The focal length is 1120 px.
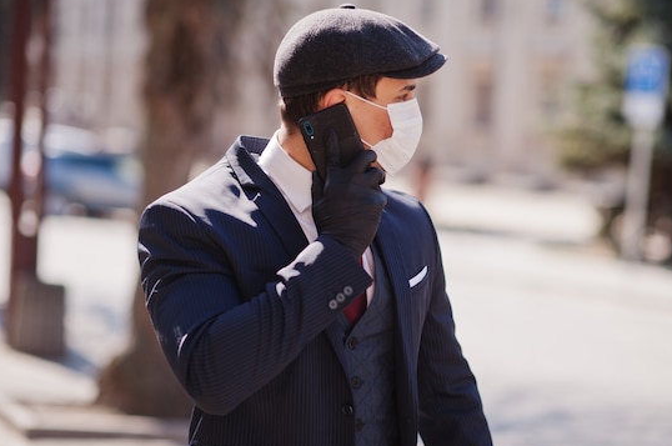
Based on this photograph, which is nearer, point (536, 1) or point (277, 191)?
point (277, 191)

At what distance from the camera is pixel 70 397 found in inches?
340

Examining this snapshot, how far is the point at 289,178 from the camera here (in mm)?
2370

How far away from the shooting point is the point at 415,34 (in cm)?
238

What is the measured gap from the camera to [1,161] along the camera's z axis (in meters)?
27.9

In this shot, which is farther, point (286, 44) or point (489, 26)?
point (489, 26)

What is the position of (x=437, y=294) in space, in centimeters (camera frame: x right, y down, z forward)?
(25, 17, 274)

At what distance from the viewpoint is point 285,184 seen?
2.37 meters

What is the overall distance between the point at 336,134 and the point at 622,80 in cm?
2054

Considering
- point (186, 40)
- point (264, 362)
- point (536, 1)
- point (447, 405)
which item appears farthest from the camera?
point (536, 1)

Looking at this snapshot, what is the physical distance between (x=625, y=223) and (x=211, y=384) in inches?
817

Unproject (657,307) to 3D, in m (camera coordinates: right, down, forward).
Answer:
(4.48, 1.18, 15.48)

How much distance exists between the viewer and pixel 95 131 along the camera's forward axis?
67.0 m

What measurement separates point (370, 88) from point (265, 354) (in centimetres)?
62

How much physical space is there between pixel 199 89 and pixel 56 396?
2.64m

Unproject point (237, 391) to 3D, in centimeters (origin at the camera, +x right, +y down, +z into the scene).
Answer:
(-19, 32, 215)

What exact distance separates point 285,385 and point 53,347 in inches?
339

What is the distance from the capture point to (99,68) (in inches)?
2765

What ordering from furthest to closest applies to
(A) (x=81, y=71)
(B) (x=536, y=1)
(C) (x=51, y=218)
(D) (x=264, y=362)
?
(A) (x=81, y=71) > (B) (x=536, y=1) > (C) (x=51, y=218) > (D) (x=264, y=362)

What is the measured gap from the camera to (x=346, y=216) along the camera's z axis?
2188 mm

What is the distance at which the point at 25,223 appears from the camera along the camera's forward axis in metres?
11.3

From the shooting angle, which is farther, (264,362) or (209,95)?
(209,95)

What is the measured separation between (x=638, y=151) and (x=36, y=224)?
473 inches
